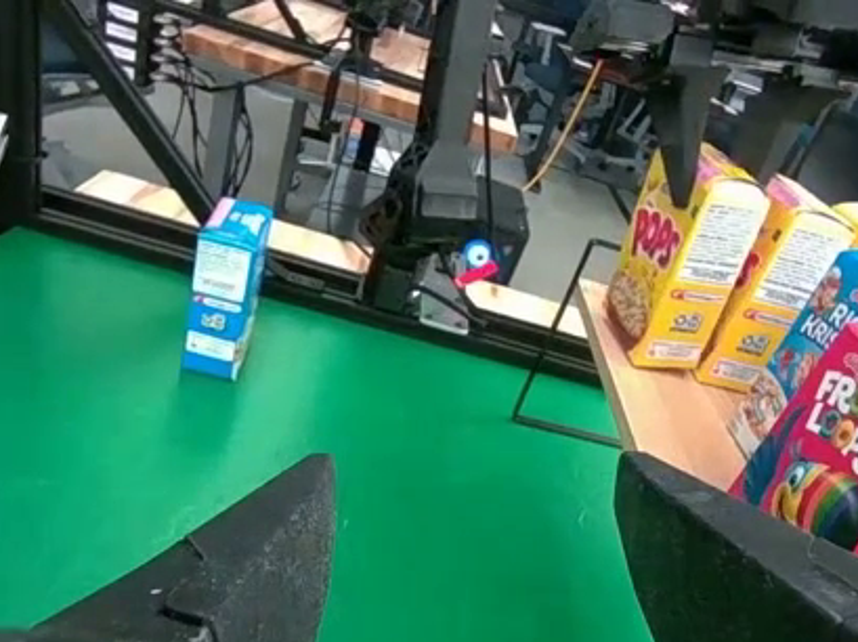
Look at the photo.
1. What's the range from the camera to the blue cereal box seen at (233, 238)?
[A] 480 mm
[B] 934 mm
A
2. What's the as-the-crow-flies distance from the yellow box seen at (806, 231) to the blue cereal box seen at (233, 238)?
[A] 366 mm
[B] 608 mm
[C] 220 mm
A
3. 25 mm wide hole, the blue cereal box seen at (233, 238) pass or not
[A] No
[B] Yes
A
